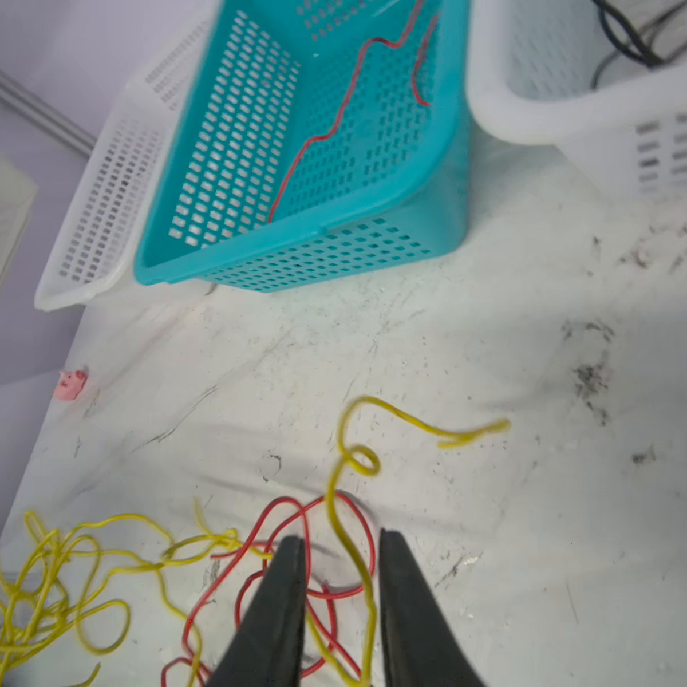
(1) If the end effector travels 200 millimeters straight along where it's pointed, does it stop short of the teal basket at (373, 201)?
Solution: No
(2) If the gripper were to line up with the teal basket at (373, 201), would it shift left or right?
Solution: right
